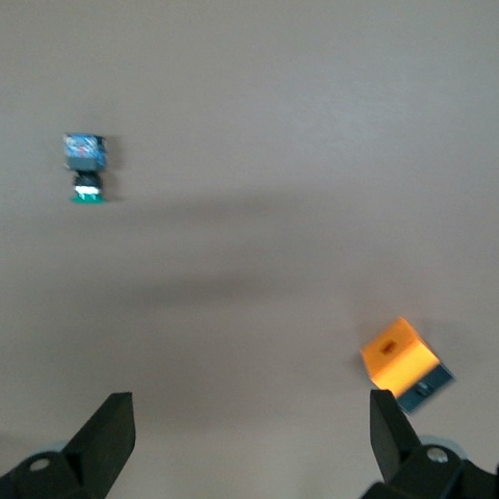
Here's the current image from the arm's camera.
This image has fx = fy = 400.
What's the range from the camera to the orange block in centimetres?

45.7 centimetres

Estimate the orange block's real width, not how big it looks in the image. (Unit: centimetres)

7.4 centimetres

